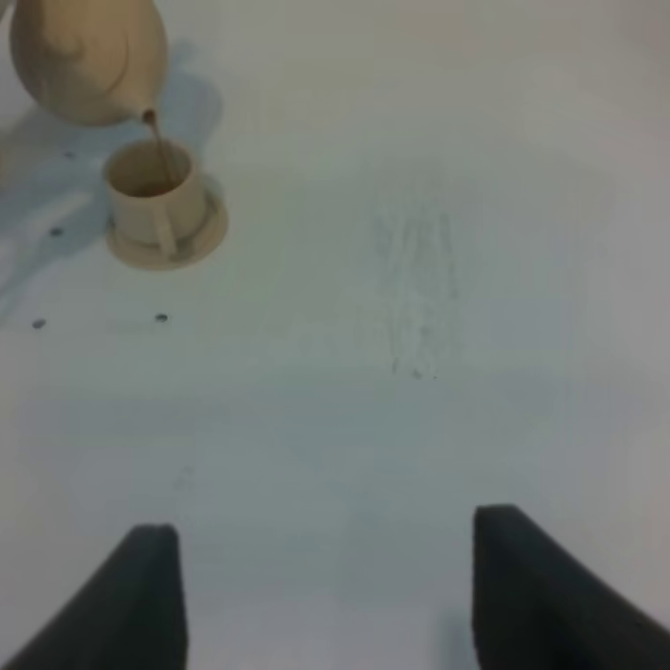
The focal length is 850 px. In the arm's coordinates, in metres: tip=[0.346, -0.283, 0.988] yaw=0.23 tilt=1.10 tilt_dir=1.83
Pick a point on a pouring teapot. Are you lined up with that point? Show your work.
Pouring teapot: at (91, 57)
Spot straight below the gripper: below the picture
Error right in the picture ≈ -0.087 m
Error up in the picture ≈ 0.282 m
Picture right, in the arm's axes = (cos(yaw), sin(yaw)) = (cos(0.23), sin(0.23)) = (0.974, 0.228)
Picture up, in the arm's axes = (-sin(yaw), cos(yaw)) = (-0.228, 0.974)
Move = error right × picture right + error up × picture up = -0.087 × (0.974, 0.228) + 0.282 × (-0.228, 0.974) = (-0.149, 0.255) m
New position = tip + move = (0.346, -0.283) + (-0.149, 0.255) = (0.197, -0.028) m
Distance to move = √((-0.149)² + 0.255²) = 0.295 m
Lined up (within 0.02 m)? 0.295 ≥ 0.02, so no
